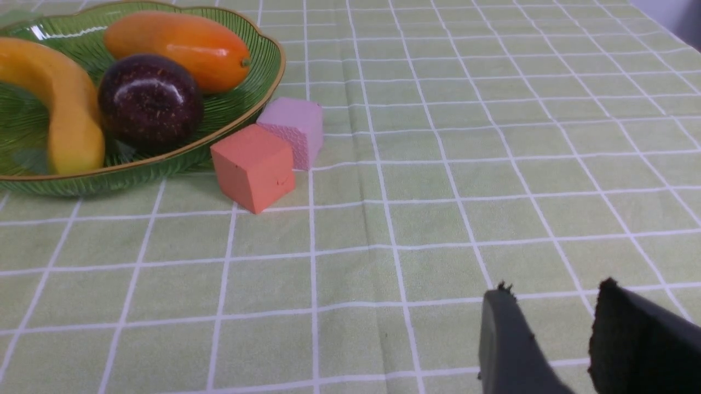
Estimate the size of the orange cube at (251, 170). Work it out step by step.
Physical span ≈ 5.6 cm
Endpoints: (220, 187), (292, 149)
Span in pixels = √((292 − 220)² + (187 − 149)²) = 81 px
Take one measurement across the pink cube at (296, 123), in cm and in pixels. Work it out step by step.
Physical span ≈ 4.8 cm
Endpoints: (276, 99), (319, 150)
Span in pixels = √((319 − 276)² + (150 − 99)²) = 67 px
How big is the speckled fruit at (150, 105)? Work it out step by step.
Physical span ≈ 6.4 cm
Endpoints: (150, 54), (150, 150)
Span in pixels = 150 − 54 = 96 px
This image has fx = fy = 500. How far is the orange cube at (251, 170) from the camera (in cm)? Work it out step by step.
Depth = focal length × physical span ÷ span in pixels = 500 × 5.6 ÷ 81 = 34.6 cm
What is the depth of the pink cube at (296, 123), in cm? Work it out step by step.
Depth = focal length × physical span ÷ span in pixels = 500 × 4.8 ÷ 67 = 35.8 cm
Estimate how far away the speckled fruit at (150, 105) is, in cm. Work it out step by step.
Depth = focal length × physical span ÷ span in pixels = 500 × 6.4 ÷ 96 = 33.3 cm
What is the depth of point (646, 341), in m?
0.099
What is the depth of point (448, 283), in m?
0.293
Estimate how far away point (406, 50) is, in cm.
52.5
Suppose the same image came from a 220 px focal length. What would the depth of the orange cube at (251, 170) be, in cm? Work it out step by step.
Depth = focal length × physical span ÷ span in pixels = 220 × 5.6 ÷ 81 = 15.2 cm
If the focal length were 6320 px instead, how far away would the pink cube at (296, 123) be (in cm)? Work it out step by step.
Depth = focal length × physical span ÷ span in pixels = 6320 × 4.8 ÷ 67 = 452.8 cm
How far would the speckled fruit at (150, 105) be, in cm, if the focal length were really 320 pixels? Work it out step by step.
Depth = focal length × physical span ÷ span in pixels = 320 × 6.4 ÷ 96 = 21.3 cm
